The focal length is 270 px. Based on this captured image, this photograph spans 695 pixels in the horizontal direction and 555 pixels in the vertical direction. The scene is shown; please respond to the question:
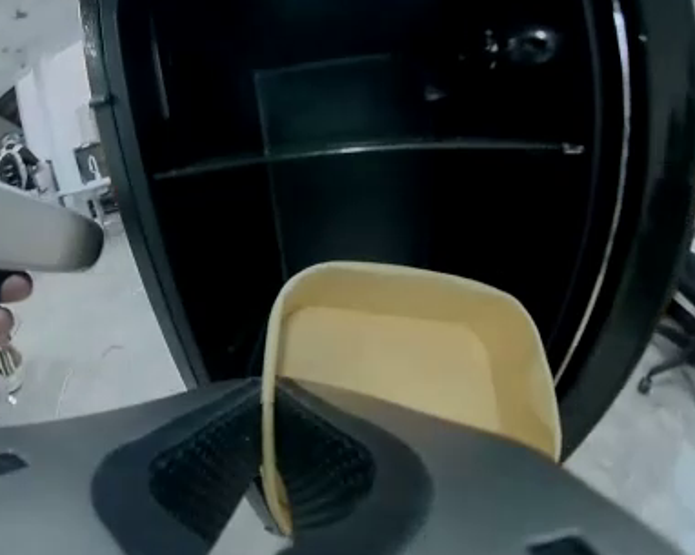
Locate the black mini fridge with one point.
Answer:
[375, 126]

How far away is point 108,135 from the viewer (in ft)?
0.456

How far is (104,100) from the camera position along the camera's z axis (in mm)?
127

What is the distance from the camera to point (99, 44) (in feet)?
0.346

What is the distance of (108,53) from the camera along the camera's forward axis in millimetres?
112

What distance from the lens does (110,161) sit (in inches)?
5.86

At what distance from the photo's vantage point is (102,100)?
0.126 meters

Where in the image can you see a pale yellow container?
(408, 341)

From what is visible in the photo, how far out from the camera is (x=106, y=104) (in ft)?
0.420
